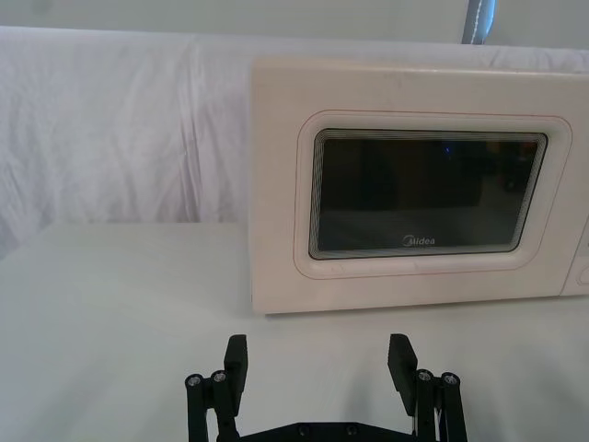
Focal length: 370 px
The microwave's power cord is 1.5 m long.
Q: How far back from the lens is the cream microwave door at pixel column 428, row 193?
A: 13.7 inches
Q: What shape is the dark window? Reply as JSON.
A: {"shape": "rectangle"}
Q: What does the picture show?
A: A pale Midea microwave sits on a white surface in front of a white cloth, with black gripper fingers at the bottom edge.
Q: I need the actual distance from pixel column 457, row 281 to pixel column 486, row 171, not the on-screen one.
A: 4.6 inches
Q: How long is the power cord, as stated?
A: 1.5 m
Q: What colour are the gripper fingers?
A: The gripper fingers are black.
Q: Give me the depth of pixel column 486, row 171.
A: 13.6 inches
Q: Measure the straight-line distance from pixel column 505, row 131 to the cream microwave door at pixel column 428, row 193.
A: 3.4 inches
